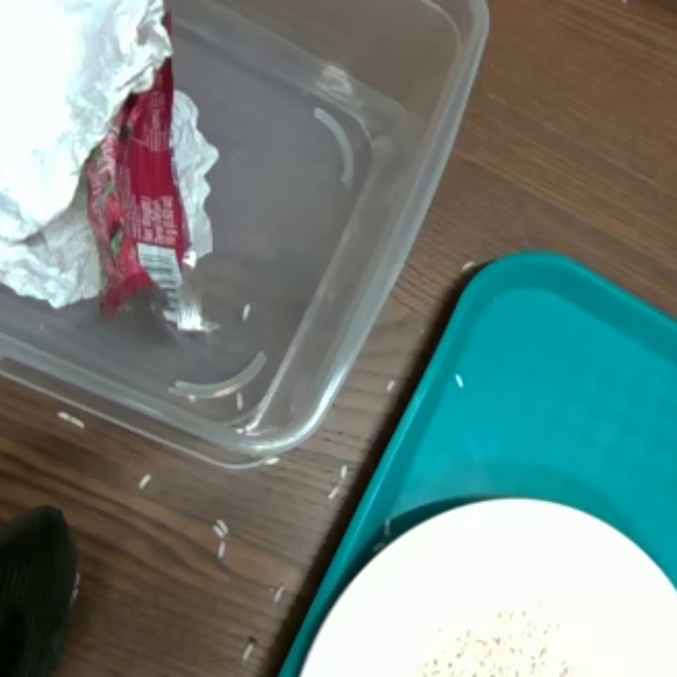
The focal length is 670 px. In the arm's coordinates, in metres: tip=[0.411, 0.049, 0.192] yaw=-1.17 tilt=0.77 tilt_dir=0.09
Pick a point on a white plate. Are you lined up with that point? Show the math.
White plate: at (510, 570)
Spot straight below the gripper: (254, 509)
Gap right in the image ~ 0.109 m
Gap up in the image ~ -0.025 m
Image right, in the arm's axes = (cos(yaw), sin(yaw)) = (cos(-1.17), sin(-1.17)) = (0.390, -0.921)
Image up, in the arm's axes = (-sin(yaw), cos(yaw)) = (0.921, 0.390)
Move = gap right * image right + gap up * image up = 0.109 * (0.390, -0.921) + (-0.025) * (0.921, 0.390) = (0.019, -0.110) m
New position = tip + move = (0.411, 0.049) + (0.019, -0.110) = (0.430, -0.061) m
Distance to move = sqrt(0.019**2 + (-0.110)**2) = 0.112 m
Lined up (within 0.02 m)? 0.112 >= 0.02, so no
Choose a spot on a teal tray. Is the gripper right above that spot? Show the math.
Teal tray: at (585, 422)
Spot straight below the gripper: (254, 509)
Gap right in the image ~ 0.155 m
Gap up in the image ~ 0.042 m
Image right, in the arm's axes = (cos(yaw), sin(yaw)) = (cos(-1.17), sin(-1.17)) = (0.390, -0.921)
Image up, in the arm's axes = (-sin(yaw), cos(yaw)) = (0.921, 0.390)
Move = gap right * image right + gap up * image up = 0.155 * (0.390, -0.921) + 0.042 * (0.921, 0.390) = (0.099, -0.126) m
New position = tip + move = (0.411, 0.049) + (0.099, -0.126) = (0.510, -0.077) m
Distance to move = sqrt(0.099**2 + (-0.126)**2) = 0.160 m
Lined up (within 0.02 m)? 0.160 >= 0.02, so no
